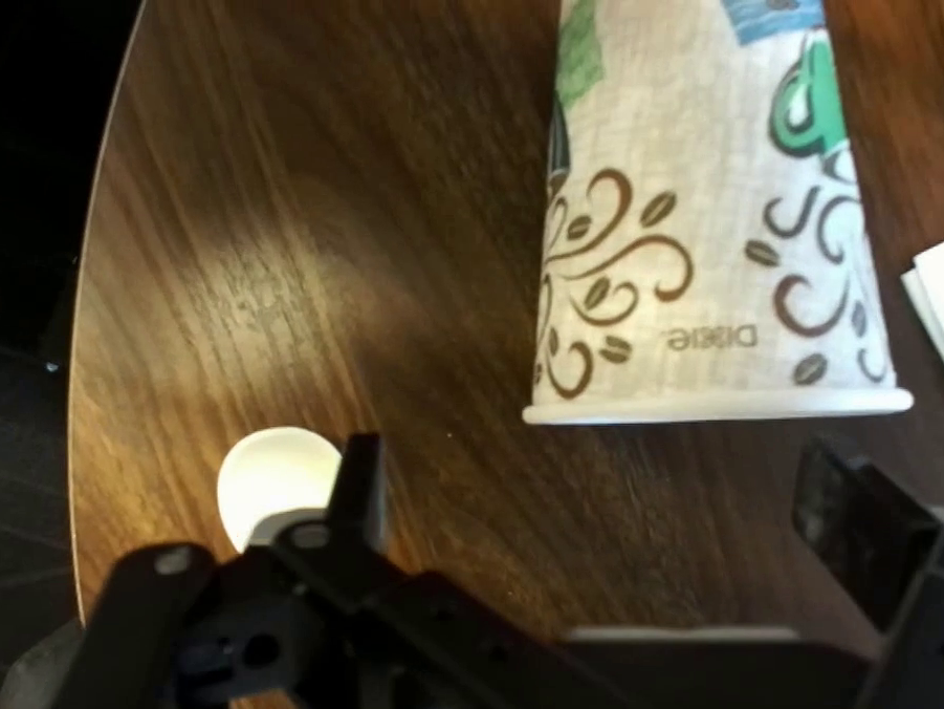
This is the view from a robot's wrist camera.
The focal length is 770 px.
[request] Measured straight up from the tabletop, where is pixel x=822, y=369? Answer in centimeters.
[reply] 8.6 cm
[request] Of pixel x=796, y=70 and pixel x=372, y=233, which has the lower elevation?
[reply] pixel x=372, y=233
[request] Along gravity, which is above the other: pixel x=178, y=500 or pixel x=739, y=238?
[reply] pixel x=739, y=238
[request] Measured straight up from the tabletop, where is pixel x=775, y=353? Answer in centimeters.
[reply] 8.4 cm
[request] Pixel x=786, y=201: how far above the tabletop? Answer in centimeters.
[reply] 7.9 cm
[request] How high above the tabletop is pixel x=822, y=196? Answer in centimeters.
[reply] 7.9 cm
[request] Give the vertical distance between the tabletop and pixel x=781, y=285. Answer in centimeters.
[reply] 8.2 cm
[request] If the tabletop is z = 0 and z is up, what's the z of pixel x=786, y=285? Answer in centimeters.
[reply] 8.2 cm
